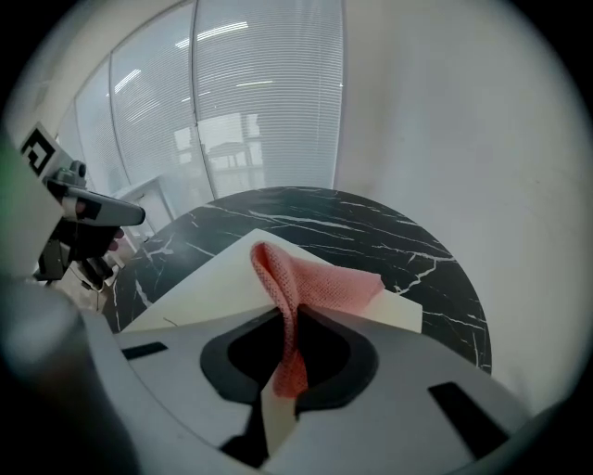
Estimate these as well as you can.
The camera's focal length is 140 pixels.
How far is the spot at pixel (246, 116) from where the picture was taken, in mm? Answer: 785 millimeters or so.
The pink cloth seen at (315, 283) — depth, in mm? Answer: Approximately 116 millimeters.
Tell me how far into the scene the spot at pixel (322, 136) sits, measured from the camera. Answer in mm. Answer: Roughly 897 millimeters from the viewpoint.
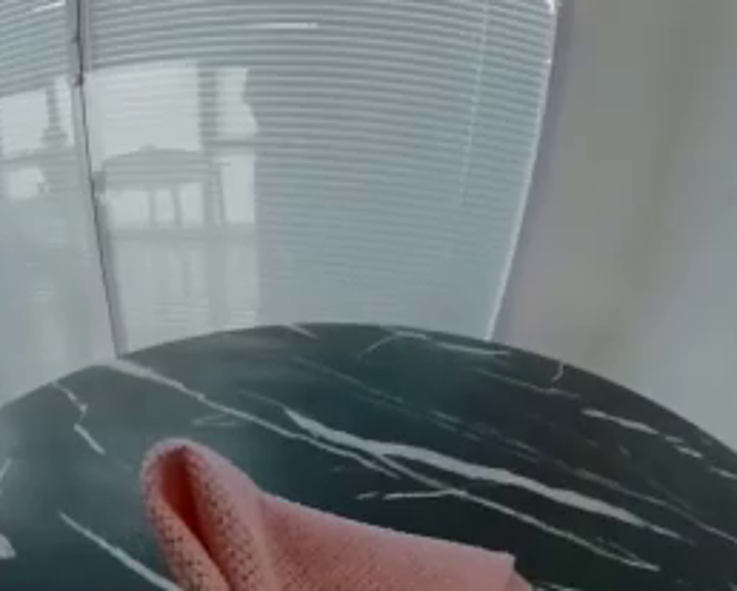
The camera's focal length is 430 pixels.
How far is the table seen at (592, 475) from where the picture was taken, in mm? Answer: 307 millimeters or so.
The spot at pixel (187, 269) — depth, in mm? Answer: Approximately 1095 millimeters.
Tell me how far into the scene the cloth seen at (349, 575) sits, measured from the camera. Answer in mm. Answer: Roughly 99 millimeters from the viewpoint.
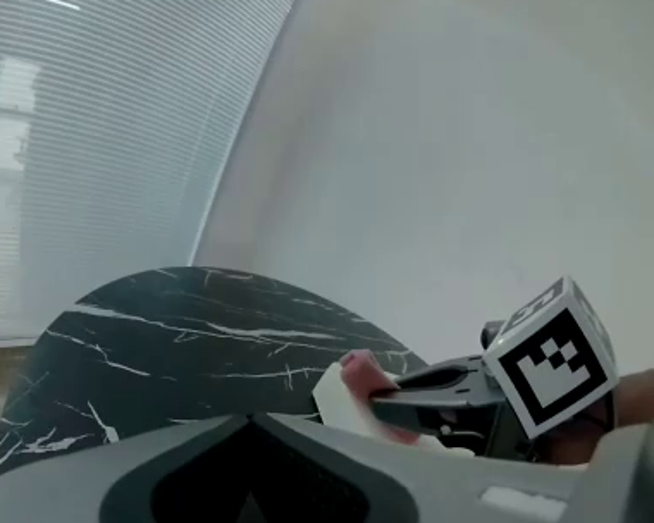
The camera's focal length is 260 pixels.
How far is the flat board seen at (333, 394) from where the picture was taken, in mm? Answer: 301 millimeters or so.
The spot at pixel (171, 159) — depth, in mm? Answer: Approximately 882 millimeters.
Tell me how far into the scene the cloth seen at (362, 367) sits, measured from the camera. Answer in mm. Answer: Roughly 235 millimeters from the viewpoint.
